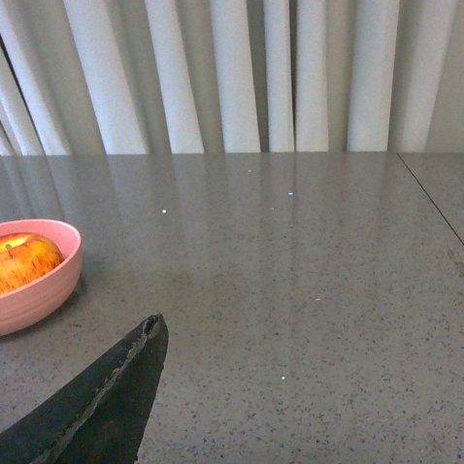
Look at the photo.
With respect to the gripper tips, the lateral displacement of the apple is 21.3 cm left.
The photo places the bowl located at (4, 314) at a depth of 25.9 cm.
Ignoring sideways offset, the apple is ahead of the fingertips along the gripper's axis by 16.1 cm.
